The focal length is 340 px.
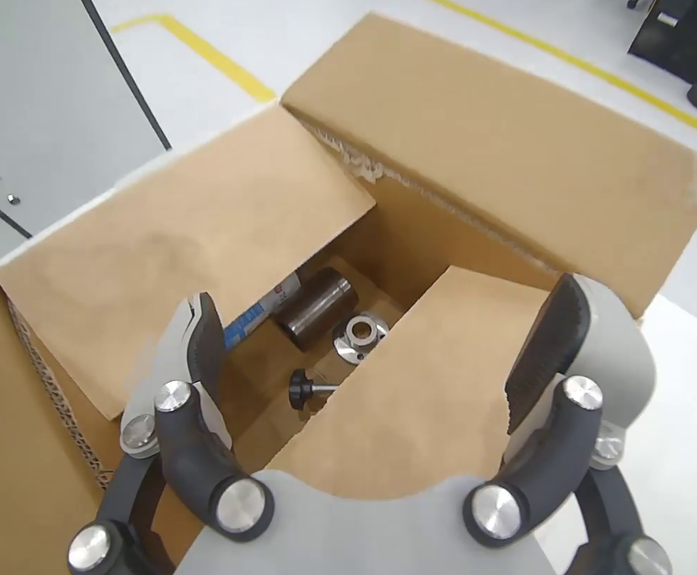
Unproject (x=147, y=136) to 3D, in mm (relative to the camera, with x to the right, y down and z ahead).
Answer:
(-440, -321, 736)

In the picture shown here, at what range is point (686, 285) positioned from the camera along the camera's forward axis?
105.2cm

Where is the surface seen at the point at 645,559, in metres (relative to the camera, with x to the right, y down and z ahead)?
(0.056, 0.052, 0.061)

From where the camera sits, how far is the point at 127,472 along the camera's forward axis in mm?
86

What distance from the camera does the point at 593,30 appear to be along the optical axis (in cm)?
170.4

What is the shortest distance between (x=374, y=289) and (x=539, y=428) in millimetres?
300

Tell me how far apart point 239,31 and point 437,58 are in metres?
1.99

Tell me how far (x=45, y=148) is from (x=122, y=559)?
2.661 ft

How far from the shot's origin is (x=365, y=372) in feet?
0.72

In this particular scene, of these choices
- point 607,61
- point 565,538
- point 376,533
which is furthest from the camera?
point 607,61

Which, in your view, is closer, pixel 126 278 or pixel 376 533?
pixel 376 533

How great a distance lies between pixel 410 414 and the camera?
202mm

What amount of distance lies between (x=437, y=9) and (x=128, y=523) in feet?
8.15

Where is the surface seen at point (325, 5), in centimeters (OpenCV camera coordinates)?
(-14.4, -164.4, 184.1)

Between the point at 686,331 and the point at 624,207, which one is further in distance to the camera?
the point at 686,331

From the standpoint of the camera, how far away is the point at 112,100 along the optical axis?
64.5 centimetres

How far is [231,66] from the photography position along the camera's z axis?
5.137 ft

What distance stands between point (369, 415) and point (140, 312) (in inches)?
6.13

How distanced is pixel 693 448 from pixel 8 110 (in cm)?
101.1

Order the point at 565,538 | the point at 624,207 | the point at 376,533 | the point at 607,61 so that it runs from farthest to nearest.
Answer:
the point at 607,61 > the point at 565,538 > the point at 624,207 > the point at 376,533

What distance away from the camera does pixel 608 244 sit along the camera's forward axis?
7.31 inches

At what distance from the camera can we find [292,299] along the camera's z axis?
12.84 inches

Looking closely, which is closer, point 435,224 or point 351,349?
point 435,224
